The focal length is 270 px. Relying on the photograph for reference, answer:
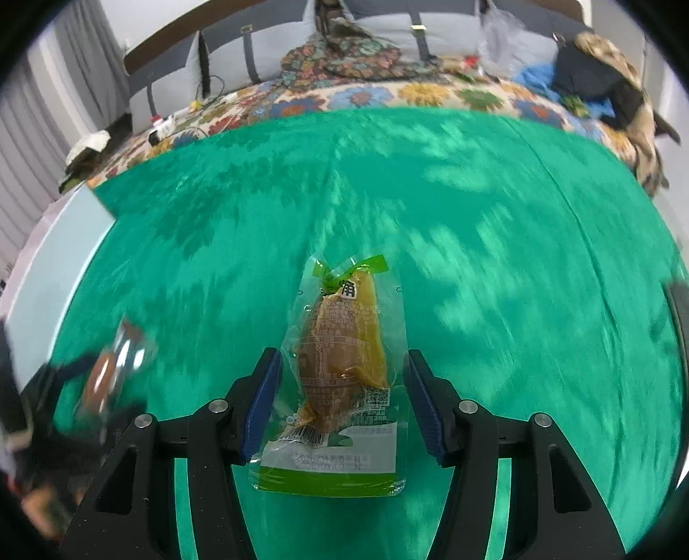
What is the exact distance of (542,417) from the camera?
0.191ft

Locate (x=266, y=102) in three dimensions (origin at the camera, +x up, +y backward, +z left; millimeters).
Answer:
(533, -650, 230)

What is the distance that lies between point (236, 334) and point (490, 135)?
1.155ft

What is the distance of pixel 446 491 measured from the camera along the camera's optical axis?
9.8 cm

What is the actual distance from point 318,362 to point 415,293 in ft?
0.290

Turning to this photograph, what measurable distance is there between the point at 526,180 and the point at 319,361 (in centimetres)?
26.0

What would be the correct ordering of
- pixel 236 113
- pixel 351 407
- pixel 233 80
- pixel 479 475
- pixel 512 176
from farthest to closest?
pixel 233 80 → pixel 236 113 → pixel 512 176 → pixel 351 407 → pixel 479 475

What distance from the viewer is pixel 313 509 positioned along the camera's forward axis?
0.103 meters

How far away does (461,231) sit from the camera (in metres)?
0.186

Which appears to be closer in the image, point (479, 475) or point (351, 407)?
point (479, 475)

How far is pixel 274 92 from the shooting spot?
70.4cm

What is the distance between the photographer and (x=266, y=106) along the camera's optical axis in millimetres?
632

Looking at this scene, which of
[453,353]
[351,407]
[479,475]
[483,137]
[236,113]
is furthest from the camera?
[236,113]

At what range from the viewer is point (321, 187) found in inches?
9.43

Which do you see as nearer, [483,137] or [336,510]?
[336,510]

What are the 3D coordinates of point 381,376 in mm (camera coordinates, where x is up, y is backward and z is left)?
(-38, -100, -15)

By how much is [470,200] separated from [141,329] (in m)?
0.310

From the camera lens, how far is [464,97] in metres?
0.513

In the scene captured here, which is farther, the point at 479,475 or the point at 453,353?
the point at 453,353

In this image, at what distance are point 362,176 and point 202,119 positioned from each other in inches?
33.48

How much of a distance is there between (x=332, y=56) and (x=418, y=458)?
3.545 feet

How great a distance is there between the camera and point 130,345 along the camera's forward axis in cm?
17.2

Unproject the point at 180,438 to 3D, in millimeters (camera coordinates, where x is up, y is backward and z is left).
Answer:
(-48, -59, 49)
